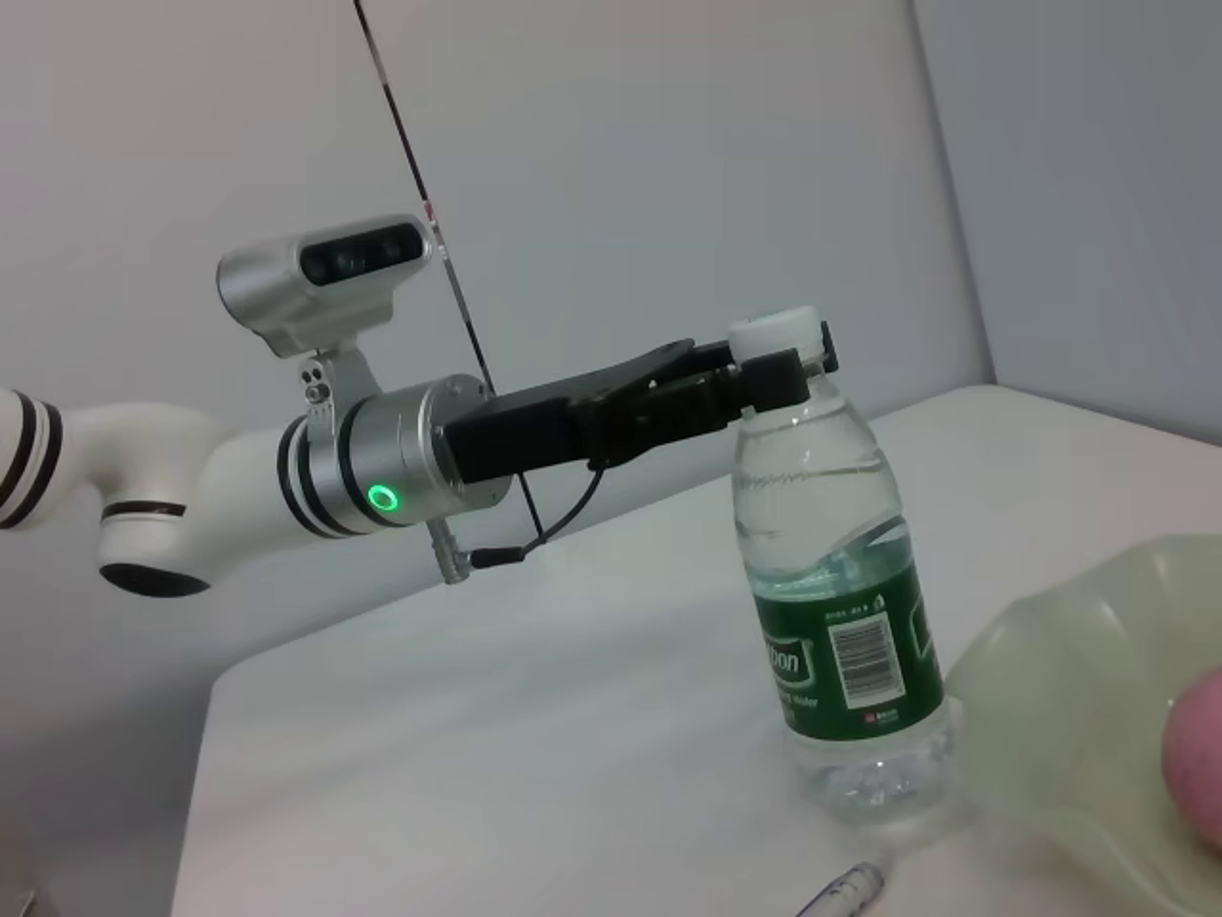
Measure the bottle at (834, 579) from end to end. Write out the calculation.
Actual span ≈ 18.3 cm
Endpoints: (768, 315), (894, 817)
Span in the image = √((894 - 768)² + (817 - 315)²) = 518 px
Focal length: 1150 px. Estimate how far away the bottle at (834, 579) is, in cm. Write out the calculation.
Distance from the camera = focal length · actual span / span in the image = 1150 · 18.3 / 518 = 40.6 cm
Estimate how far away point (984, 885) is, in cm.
38.8
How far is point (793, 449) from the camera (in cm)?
38.8
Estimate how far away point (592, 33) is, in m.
0.764
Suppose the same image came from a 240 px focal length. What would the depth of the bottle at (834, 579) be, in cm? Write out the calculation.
Distance from the camera = focal length · actual span / span in the image = 240 · 18.3 / 518 = 8.5 cm
